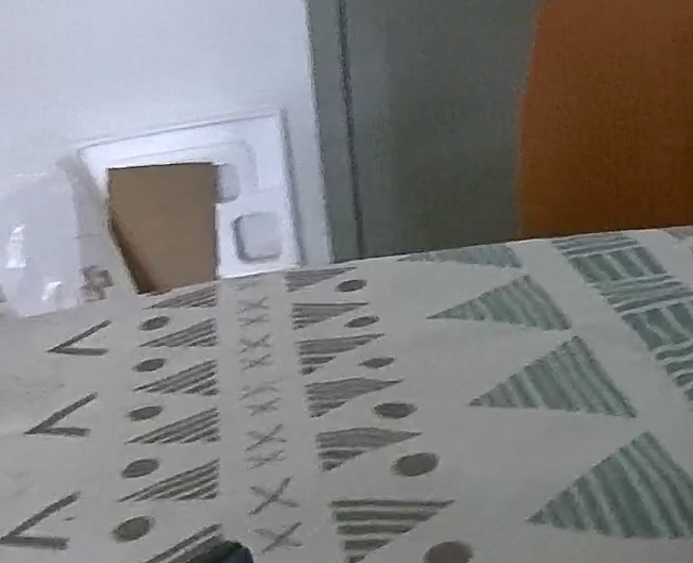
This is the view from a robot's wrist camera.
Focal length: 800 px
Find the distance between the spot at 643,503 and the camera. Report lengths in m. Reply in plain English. The z-distance from the camera to the spot at 643,503 is 0.30 meters.
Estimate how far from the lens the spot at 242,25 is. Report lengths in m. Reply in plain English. The z-distance from the camera to the spot at 242,25 is 1.63 meters.
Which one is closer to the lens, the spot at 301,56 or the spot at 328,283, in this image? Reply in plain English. Of the spot at 301,56 and the spot at 328,283, the shallower in depth is the spot at 328,283.
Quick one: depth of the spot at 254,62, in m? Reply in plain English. In camera coordinates, the spot at 254,62 has a depth of 1.66 meters.
